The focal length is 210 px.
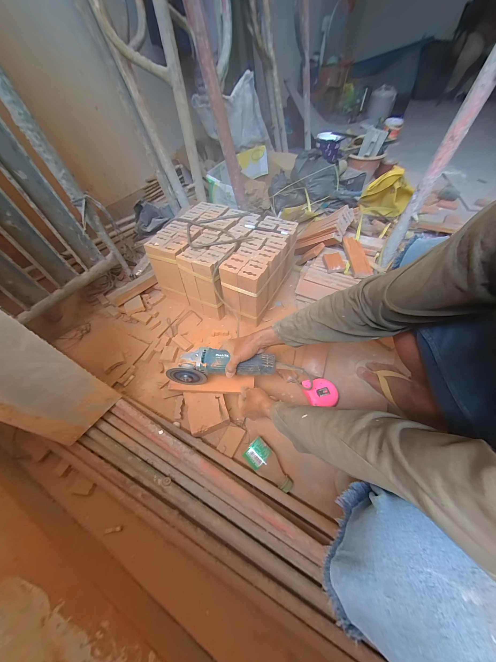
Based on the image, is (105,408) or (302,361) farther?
(302,361)

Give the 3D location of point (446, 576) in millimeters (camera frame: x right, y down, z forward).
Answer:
(142, 175, 151)

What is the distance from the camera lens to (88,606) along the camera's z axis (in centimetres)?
31.4

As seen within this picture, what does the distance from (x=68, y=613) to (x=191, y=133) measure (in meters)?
1.27

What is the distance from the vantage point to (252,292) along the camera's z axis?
2.047 ft

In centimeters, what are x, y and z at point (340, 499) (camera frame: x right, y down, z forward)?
(11.0, 20.2, 25.4)

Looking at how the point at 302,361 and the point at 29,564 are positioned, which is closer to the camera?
the point at 29,564

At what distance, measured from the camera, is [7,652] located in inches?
8.59

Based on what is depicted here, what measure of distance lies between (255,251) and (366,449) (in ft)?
1.90

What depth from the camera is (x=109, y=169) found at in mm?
1099

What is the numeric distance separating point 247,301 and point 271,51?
165.0cm

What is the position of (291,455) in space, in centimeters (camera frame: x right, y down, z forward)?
(10.9, 31.4, 53.5)

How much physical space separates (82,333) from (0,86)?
2.014 feet

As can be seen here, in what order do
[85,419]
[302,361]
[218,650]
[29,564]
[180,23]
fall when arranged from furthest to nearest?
[180,23] > [302,361] > [85,419] > [218,650] > [29,564]

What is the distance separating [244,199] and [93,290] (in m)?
0.71

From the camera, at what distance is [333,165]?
107.6cm

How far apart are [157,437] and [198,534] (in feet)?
0.69

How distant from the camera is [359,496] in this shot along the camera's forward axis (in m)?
0.26

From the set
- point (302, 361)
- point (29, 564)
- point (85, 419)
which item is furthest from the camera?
point (302, 361)

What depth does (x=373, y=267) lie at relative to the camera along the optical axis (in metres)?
0.78

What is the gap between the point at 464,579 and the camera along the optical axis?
150mm

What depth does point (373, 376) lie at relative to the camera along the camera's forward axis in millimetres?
611

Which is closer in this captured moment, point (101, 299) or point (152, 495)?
point (152, 495)
